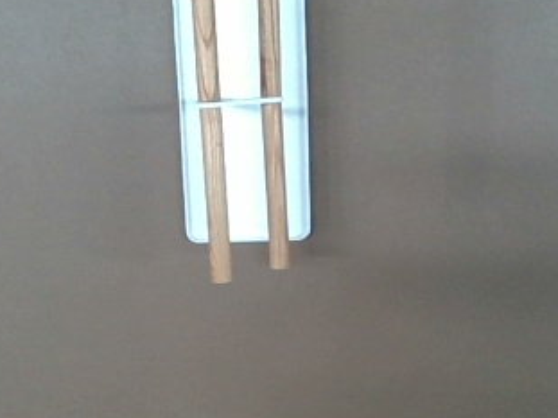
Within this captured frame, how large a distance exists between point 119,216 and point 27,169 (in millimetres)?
88

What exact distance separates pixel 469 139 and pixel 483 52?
70 millimetres

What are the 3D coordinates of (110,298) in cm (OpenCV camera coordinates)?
(-15.0, 8.0, 61.1)

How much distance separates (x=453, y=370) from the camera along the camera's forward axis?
620 mm

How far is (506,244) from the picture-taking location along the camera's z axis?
0.60 metres

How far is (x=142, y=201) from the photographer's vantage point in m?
0.60

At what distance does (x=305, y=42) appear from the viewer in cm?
57.2

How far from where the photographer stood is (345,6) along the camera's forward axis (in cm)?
56.8

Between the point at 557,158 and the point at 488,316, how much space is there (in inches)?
5.75

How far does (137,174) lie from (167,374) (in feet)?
0.60

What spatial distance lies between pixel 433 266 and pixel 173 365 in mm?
246

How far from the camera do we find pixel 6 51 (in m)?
0.57

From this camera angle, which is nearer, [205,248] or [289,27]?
[289,27]

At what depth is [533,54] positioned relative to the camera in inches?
22.58

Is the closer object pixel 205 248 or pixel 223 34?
pixel 223 34

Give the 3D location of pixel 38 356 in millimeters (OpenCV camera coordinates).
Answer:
(-219, 134, 621)

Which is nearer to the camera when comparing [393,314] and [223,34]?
[223,34]

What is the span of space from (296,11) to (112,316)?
1.006 ft

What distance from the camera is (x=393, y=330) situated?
0.61m

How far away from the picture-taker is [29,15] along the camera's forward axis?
0.57m

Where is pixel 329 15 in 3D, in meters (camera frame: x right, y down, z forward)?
(0.040, -0.157, 0.569)
